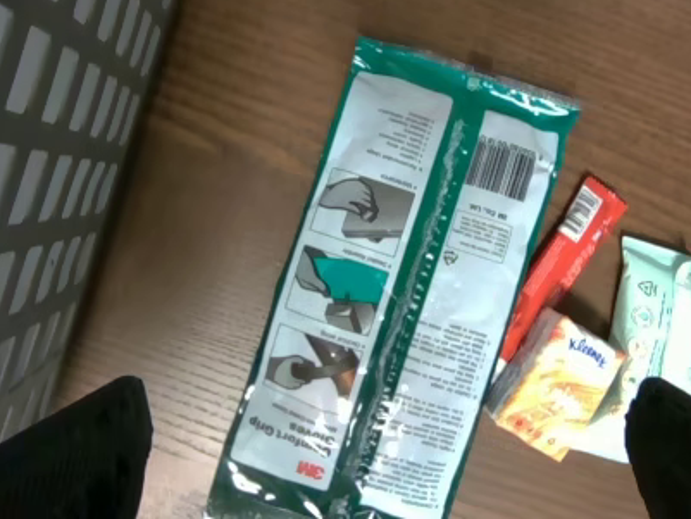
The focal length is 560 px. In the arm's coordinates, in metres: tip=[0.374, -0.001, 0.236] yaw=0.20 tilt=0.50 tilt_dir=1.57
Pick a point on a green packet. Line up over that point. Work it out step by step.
Green packet: at (441, 159)
Spot straight below the gripper: (342, 281)
Error right in the picture ≈ 0.056 m
Error up in the picture ≈ 0.071 m
Picture right, in the arm's axes = (cos(yaw), sin(yaw)) = (cos(0.20), sin(0.20)) = (0.980, 0.199)
Picture up, in the arm's axes = (-sin(yaw), cos(yaw)) = (-0.199, 0.980)
Move = error right × picture right + error up × picture up = 0.056 × (0.980, 0.199) + 0.071 × (-0.199, 0.980) = (0.041, 0.081) m
Target = tip + move = (0.374, -0.001) + (0.041, 0.081) = (0.415, 0.080) m
Distance to move = √(0.041² + 0.081²) = 0.091 m
Lined up already (within 0.02 m)? 0.091 ≥ 0.02, so no
